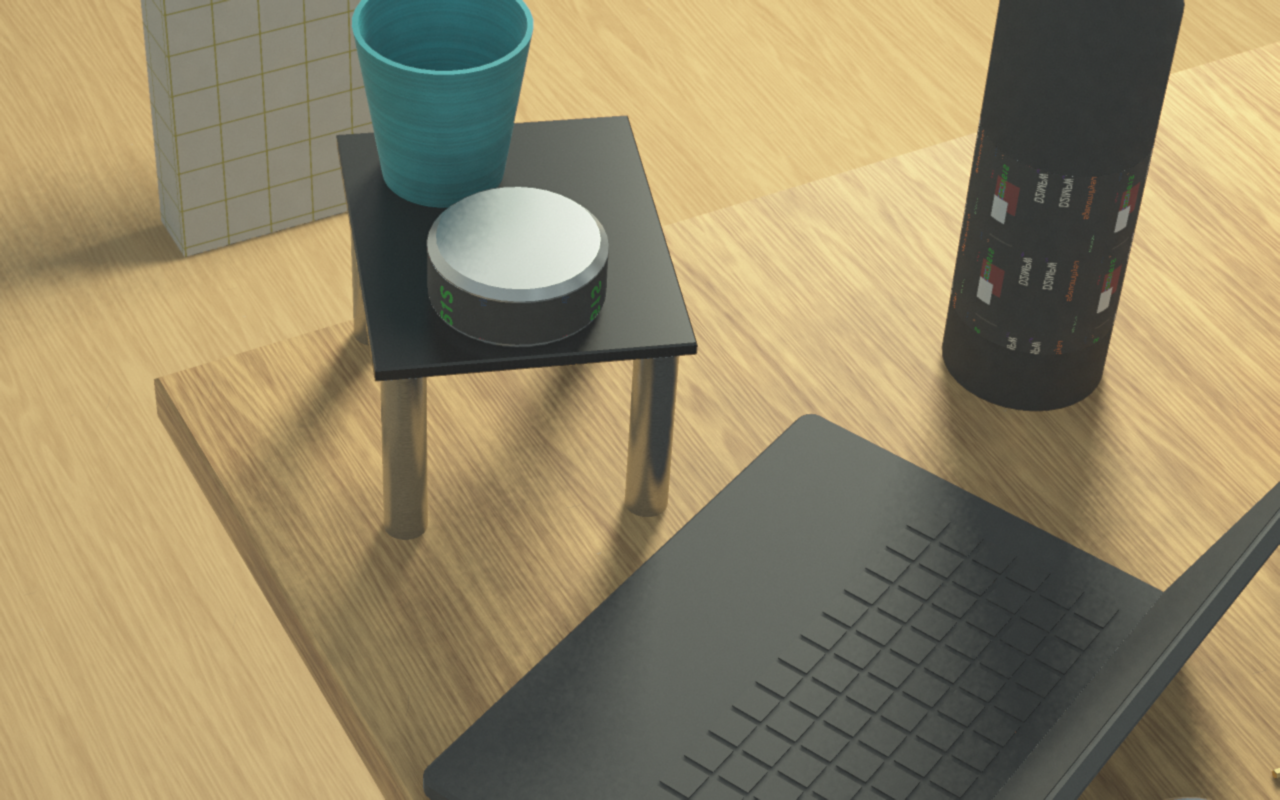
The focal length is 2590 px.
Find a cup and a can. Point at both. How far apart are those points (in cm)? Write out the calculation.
Cup: at (442, 112), depth: about 123.2 cm
Can: at (517, 266), depth: about 119.4 cm
Offset across the image: about 8.4 cm
Depth offset = 123.2 - 119.4 = 3.8 cm
Straight-line distance = sqrt(offset across the image^2 + depth offset^2) = sqrt(8.4^2 + 3.8^2) = 9.2 cm
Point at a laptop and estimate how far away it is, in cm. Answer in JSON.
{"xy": [850, 649], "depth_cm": 121.8}
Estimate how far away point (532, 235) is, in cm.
121.2
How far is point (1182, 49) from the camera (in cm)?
303.7
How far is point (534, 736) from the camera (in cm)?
117.0
